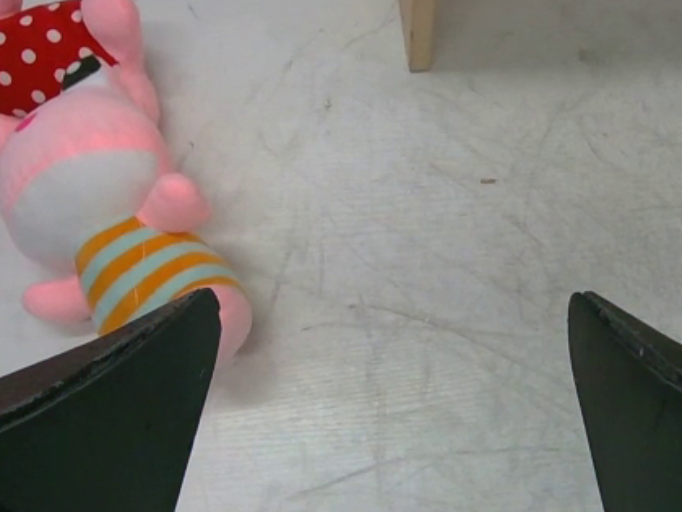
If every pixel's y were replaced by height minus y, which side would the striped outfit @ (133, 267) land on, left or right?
left
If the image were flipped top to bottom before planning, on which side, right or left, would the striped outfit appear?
left
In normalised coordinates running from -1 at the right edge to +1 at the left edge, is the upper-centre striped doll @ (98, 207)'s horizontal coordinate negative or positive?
positive
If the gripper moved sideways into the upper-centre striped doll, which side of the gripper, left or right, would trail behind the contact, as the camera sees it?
right
